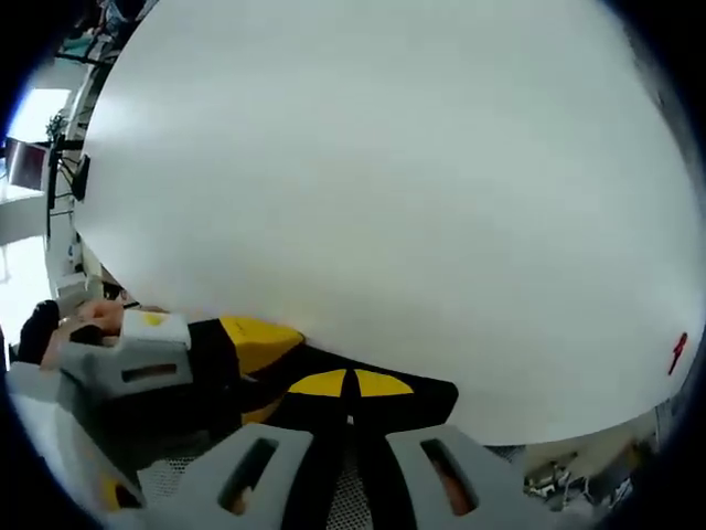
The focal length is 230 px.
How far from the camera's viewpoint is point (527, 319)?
11.3 cm

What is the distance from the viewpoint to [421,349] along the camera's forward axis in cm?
13.1

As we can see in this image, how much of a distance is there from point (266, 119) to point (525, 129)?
0.162 m

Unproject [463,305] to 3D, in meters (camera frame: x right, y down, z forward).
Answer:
(0.064, 0.022, 0.121)

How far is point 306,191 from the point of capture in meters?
0.126

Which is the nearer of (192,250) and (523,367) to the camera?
(523,367)

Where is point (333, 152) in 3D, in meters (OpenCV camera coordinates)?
(-0.010, -0.063, 0.119)

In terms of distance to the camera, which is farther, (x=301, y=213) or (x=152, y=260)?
(x=152, y=260)

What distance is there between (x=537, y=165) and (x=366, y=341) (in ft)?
0.496

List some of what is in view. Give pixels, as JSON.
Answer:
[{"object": "dark remote", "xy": [432, 402]}]

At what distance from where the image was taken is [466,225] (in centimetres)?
11.2

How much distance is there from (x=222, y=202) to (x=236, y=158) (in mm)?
32

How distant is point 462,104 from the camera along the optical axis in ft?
0.321

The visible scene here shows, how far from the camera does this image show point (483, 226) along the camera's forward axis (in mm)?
110

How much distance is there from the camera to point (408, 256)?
122mm

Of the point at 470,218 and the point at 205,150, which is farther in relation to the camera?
the point at 205,150

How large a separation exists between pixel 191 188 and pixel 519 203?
22.4 centimetres

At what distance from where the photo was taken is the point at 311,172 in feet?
0.405
